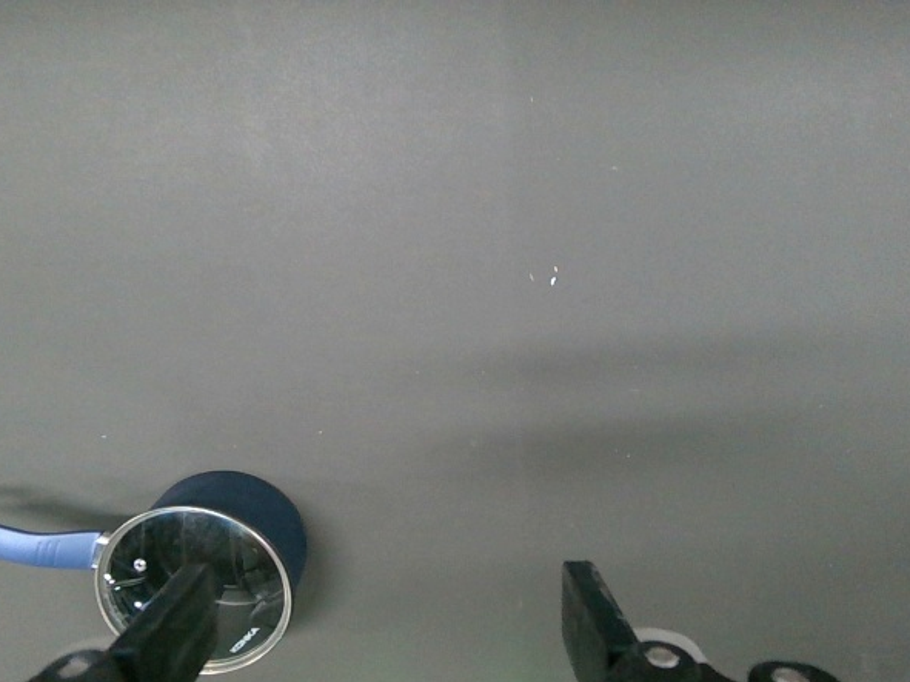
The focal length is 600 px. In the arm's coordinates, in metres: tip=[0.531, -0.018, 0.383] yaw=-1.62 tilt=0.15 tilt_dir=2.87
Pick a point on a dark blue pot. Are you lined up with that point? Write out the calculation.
Dark blue pot: at (239, 501)
Where the gripper would land: (431, 343)
Offset right in the picture: about -0.176 m
Offset up in the picture: about -0.136 m
Picture right, in the arm's axes = (cos(yaw), sin(yaw)) = (cos(-1.62), sin(-1.62)) = (-0.049, -0.999)
Picture up, in the arm's axes = (-sin(yaw), cos(yaw)) = (0.999, -0.049)
Move = offset right * picture right + offset up * picture up = -0.176 * (-0.049, -0.999) + (-0.136) * (0.999, -0.049) = (-0.127, 0.182) m
New position = tip + move = (0.531, -0.018) + (-0.127, 0.182) = (0.404, 0.164) m
Distance to move = sqrt((-0.127)^2 + 0.182^2) = 0.222 m
Lined up (within 0.02 m)? 0.222 >= 0.02, so no
